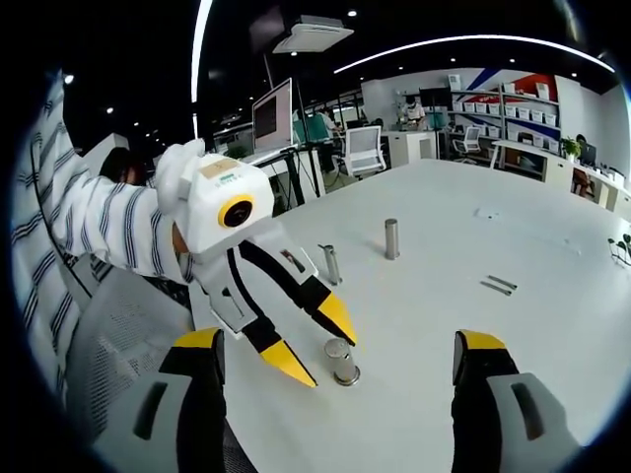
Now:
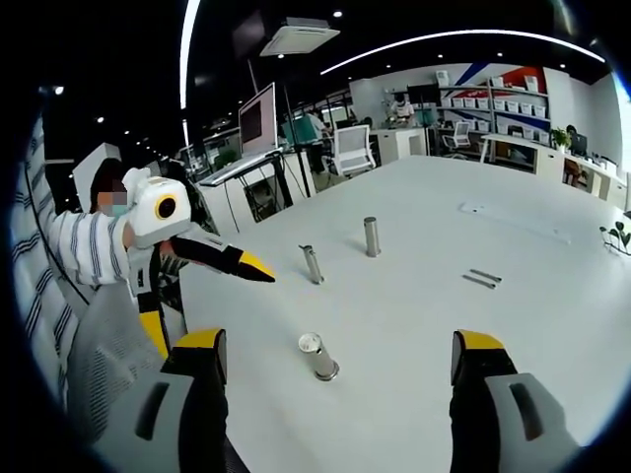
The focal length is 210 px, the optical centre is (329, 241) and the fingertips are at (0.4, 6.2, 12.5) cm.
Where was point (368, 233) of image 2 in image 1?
[388, 235]
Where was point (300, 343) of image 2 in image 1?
[327, 348]
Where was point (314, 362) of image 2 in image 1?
[336, 366]
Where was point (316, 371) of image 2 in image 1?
[337, 375]
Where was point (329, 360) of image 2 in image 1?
[352, 365]
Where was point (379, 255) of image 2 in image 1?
[397, 258]
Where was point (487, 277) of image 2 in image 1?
[504, 284]
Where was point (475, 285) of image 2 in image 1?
[492, 291]
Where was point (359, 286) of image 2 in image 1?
[379, 289]
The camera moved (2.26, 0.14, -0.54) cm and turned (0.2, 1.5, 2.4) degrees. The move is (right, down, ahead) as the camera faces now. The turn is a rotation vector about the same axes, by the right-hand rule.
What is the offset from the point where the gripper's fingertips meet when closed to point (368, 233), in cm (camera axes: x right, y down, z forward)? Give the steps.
In image 1: (388, 235)
Lens distortion: too large to triangulate
Depth: about 32.0 cm
Right of the camera = (x - centre x) * depth / focal length = (368 - 329) * 32.0 / 210 = 5.9 cm
Down from the camera = (y - centre y) * depth / focal length = (233 - 241) * 32.0 / 210 = -1.2 cm
Offset = (right, down, depth) - fingertips = (5.9, -1.2, 32.0) - (0.4, 6.2, 12.5) = (5.5, -7.4, 19.5) cm
Is that point where the fingertips would close? no
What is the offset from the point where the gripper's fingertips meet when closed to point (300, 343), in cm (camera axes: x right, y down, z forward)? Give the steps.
In image 1: (327, 348)
Lens distortion: too large to triangulate
Depth: about 15.5 cm
Right of the camera: about -2.4 cm
Down from the camera: about 8.3 cm
Offset = (right, down, depth) - fingertips = (-2.4, 8.3, 15.5) - (0.4, 6.2, 12.5) = (-2.8, 2.1, 3.0) cm
Is that point where the fingertips would close? no
